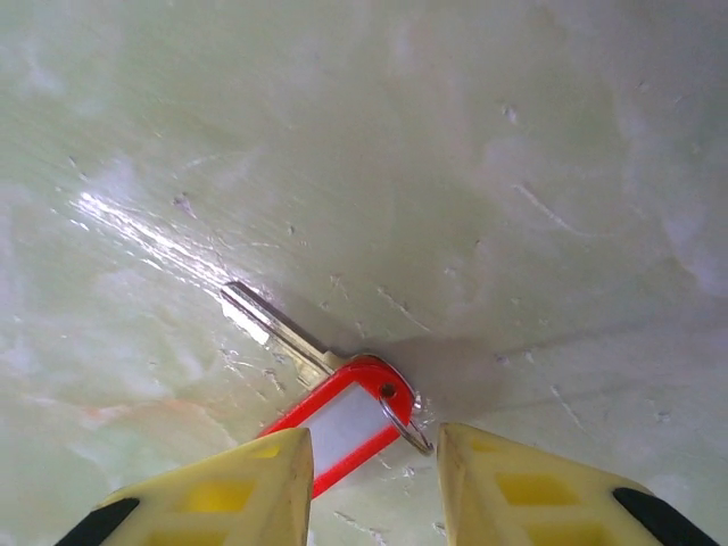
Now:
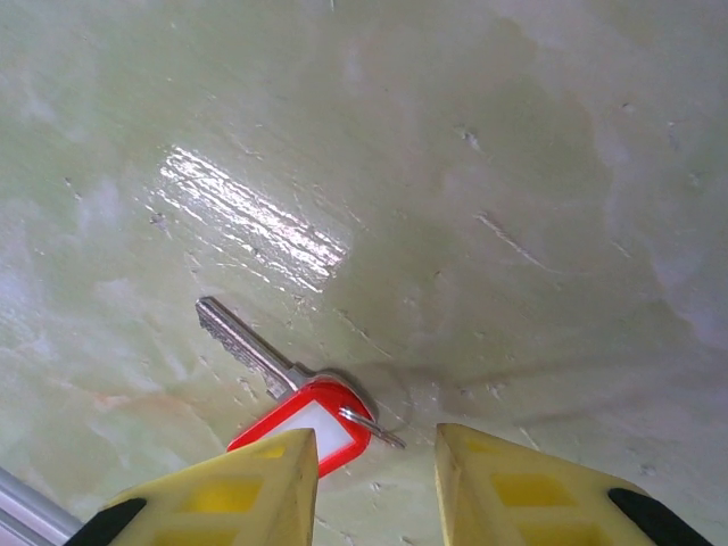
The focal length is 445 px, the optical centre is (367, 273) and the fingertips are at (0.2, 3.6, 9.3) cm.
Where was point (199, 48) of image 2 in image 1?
[243, 19]
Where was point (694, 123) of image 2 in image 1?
[695, 99]
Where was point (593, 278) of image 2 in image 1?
[615, 239]
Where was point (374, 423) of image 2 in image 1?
[414, 401]
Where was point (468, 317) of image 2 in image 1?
[505, 284]
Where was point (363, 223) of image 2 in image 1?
[406, 196]
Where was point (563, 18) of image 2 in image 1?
[591, 6]
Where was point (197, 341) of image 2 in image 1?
[218, 333]
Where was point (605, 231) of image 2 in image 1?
[625, 195]
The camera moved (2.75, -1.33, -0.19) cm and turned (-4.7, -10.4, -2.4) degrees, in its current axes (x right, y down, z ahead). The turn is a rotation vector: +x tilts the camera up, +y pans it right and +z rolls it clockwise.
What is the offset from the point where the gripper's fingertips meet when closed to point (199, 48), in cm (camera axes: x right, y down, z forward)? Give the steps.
In image 1: (243, 19)
Lens distortion: small
Without the rotation = (243, 19) rotated by (4.7, 10.4, 2.4) degrees = (334, -26)
Shift in x = 334 - 199 = 135 px
Pixels from centre = 334 - 367 = -33 px
Depth = (focal length × move right - pixels from centre × move ahead) / shift = (445 × 2.75 - (-33) × (-0.19)) / 135 = (1223.75 - 6.27) / 135 = 1217.48 / 135 = 9.0 cm
Right of the camera = (x - centre x) × depth / focal length = (199 - 367) × 9.0 / 445 = -3.4 cm
Down from the camera = (y - centre y) × depth / focal length = (48 - 273) × 9.0 / 445 = -4.6 cm
From the fingertips = (right, down, depth) - fingertips = (-3.4, -4.6, 9.0) - (0.2, 3.6, 9.3) = (-3.6, -8.2, -0.3) cm
If I closed now, would that point be between the fingertips? no
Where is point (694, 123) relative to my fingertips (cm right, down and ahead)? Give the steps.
In image 1: (695, 99)
Lens distortion: small
Without the rotation = (695, 99) rotated by (4.7, 10.4, 2.4) degrees = (869, 38)
Shift in x = 869 - 694 = 175 px
Pixels from centre = 869 - 367 = 502 px
Depth = (focal length × move right - pixels from centre × move ahead) / shift = (445 × 2.75 - 502 × (-0.19)) / 175 = (1223.75 - (-95.38)) / 175 = 1319.13 / 175 = 7.5 cm
Right of the camera = (x - centre x) × depth / focal length = (694 - 367) × 7.5 / 445 = 5.5 cm
Down from the camera = (y - centre y) × depth / focal length = (123 - 273) × 7.5 / 445 = -2.5 cm
From the fingertips = (right, down, depth) - fingertips = (5.5, -2.5, 7.5) - (0.2, 3.6, 9.3) = (5.3, -6.1, -1.8) cm
If I closed now, would that point be between the fingertips? no
